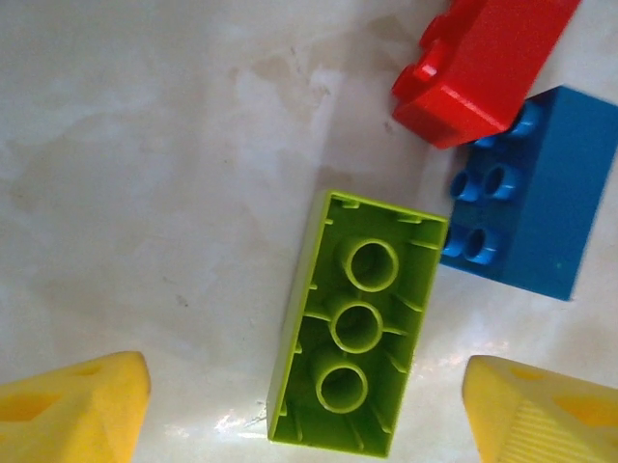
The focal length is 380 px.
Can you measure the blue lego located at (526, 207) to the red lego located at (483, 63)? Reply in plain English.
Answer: Around 3.4 centimetres.
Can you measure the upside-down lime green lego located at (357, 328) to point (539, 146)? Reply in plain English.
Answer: Around 6.3 centimetres.
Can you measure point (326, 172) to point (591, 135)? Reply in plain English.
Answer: Around 6.5 centimetres.
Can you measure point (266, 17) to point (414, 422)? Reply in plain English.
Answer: Around 13.2 centimetres.
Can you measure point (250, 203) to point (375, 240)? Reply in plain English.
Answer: Around 3.8 centimetres.
